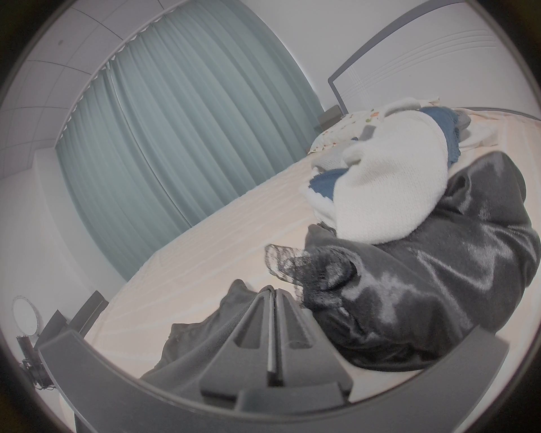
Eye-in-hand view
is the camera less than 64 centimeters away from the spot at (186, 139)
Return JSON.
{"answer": false}
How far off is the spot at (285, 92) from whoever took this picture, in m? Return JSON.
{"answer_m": 1.099}
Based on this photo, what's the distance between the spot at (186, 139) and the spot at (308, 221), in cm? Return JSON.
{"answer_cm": 138.5}
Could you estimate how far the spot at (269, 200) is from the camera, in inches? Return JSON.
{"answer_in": 19.4}
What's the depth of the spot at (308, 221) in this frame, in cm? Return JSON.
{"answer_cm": 24.7}
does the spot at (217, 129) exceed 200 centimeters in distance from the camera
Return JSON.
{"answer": false}
